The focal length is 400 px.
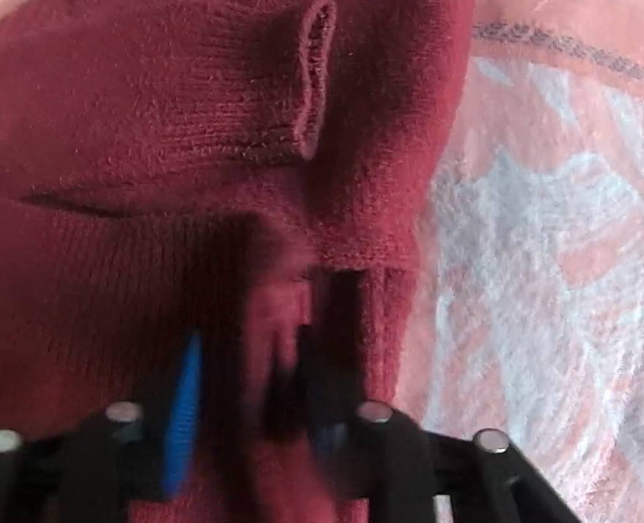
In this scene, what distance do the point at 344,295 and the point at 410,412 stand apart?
0.159 feet

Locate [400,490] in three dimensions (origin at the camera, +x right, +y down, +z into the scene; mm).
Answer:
(16, 41, 62)

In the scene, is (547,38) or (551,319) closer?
(551,319)

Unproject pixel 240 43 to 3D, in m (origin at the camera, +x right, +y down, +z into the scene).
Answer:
(-0.032, -0.094, 0.151)

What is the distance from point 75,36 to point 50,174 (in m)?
0.089

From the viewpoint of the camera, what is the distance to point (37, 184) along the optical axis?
0.513 feet

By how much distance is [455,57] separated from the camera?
13.0cm

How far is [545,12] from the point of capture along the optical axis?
0.529 ft

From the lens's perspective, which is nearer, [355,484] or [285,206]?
[355,484]

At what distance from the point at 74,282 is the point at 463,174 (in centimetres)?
16.4

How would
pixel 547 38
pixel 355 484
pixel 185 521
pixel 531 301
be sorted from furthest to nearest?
pixel 547 38 > pixel 531 301 > pixel 185 521 > pixel 355 484

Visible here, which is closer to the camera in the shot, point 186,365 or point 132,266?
point 186,365

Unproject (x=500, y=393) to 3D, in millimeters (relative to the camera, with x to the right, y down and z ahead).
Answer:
(65, 47, 127)

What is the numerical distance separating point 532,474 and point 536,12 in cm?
21.3

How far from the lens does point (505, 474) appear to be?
66 millimetres

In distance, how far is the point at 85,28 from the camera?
167 millimetres

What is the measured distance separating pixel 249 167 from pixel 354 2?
8.6cm

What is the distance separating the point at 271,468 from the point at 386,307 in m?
0.064

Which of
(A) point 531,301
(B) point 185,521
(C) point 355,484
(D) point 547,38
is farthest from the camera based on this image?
(D) point 547,38

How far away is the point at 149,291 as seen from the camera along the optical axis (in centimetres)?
13.6

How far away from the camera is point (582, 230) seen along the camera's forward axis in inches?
5.30

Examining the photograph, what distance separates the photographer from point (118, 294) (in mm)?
137

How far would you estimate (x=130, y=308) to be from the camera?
5.34 inches
